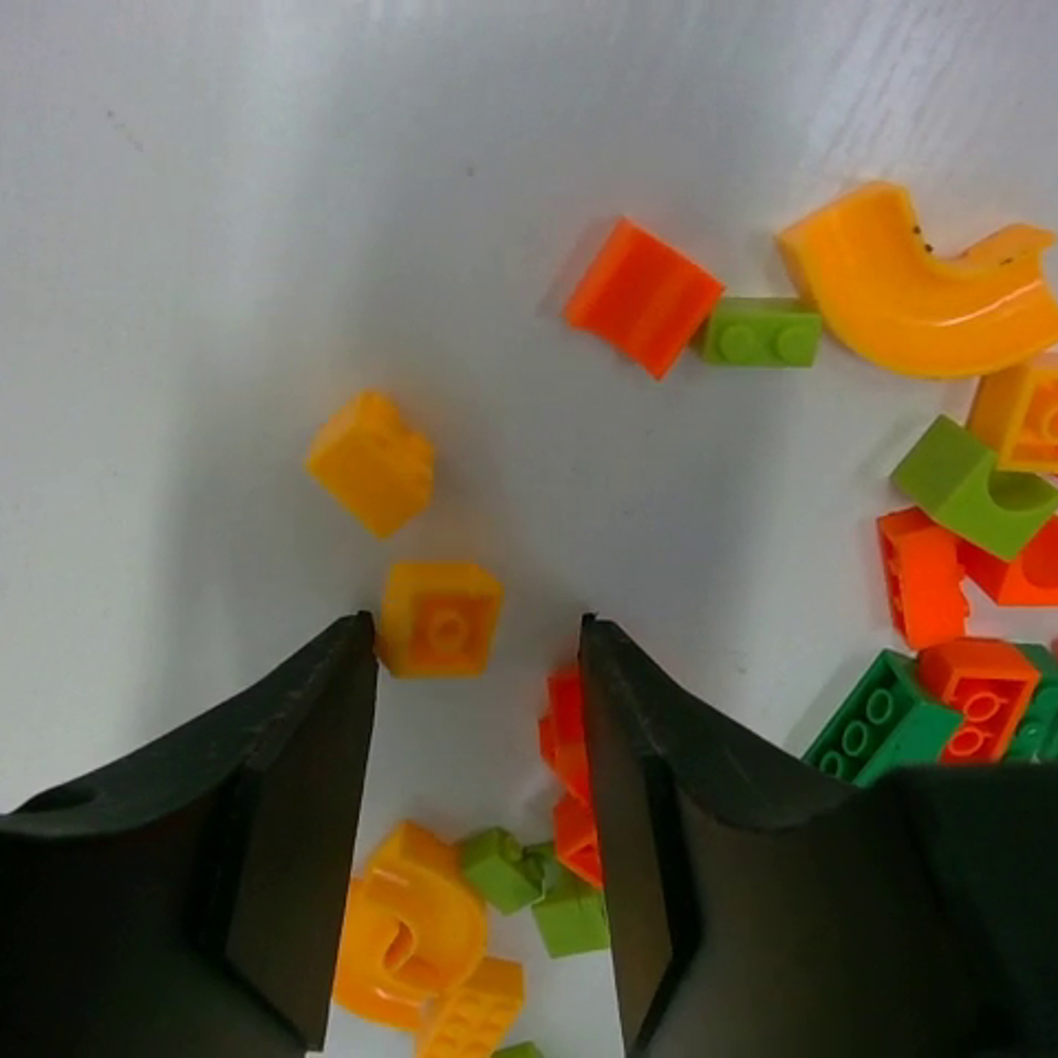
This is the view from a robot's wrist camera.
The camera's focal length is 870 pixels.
The small orange brick seen at (644, 296) is the destination. Which way should the yellow-orange brick seen at (468, 1023) be pushed: left or right?
right
On the screen, to get to the yellow-orange brick seen at (468, 1023), which vertical direction does the tiny orange plastic brick seen at (439, 605) need to take?
down
In the photo, is the small orange brick seen at (644, 296) further right or further left than the tiny orange plastic brick seen at (439, 605)?
right
With the small orange brick seen at (644, 296) as the destination, does the yellow-orange brick seen at (468, 1023) travel closer to the camera or farther from the camera?
closer
Given a 40 millimeters finger opening, is the small orange brick seen at (644, 296) too wide? True or false?
False
